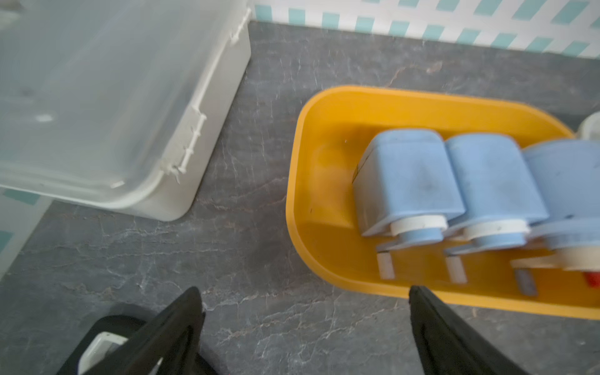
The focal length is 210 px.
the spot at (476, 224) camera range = 0.147 m
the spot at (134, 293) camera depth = 0.178 m
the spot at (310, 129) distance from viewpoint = 0.204 m
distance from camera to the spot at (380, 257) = 0.187 m
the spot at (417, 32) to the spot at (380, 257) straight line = 0.382 m
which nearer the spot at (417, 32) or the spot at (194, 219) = The spot at (194, 219)
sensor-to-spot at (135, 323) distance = 0.167 m
